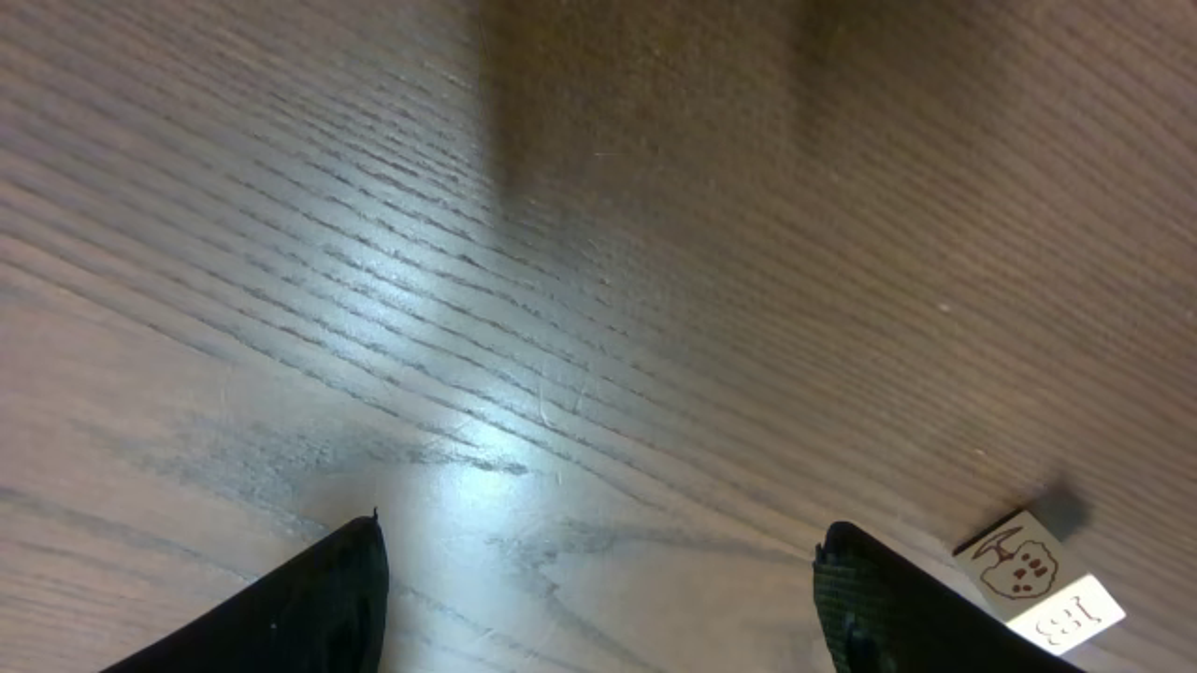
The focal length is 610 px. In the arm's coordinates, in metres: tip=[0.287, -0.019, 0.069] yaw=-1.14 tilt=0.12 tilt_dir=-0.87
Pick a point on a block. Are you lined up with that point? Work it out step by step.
Block: pixel (1044, 595)
Spot straight below the gripper: (567, 338)
Offset right in the picture ≈ 0.149 m
Offset up in the picture ≈ -0.081 m
Picture right, in the arm's axes = (cos(yaw), sin(yaw)) = (cos(-1.14), sin(-1.14)) = (0.418, -0.909)
Picture up, in the arm's axes = (-sin(yaw), cos(yaw)) = (0.909, 0.418)
Move = offset right × picture right + offset up × picture up = 0.149 × (0.418, -0.909) + (-0.081) × (0.909, 0.418) = (-0.011, -0.169) m
Goal = tip + move = (0.287, -0.019) + (-0.011, -0.169) = (0.276, -0.188) m
Length of the move = √((-0.011)² + (-0.169)²) = 0.169 m
Lined up (within 0.02 m)? 0.169 ≥ 0.02, so no
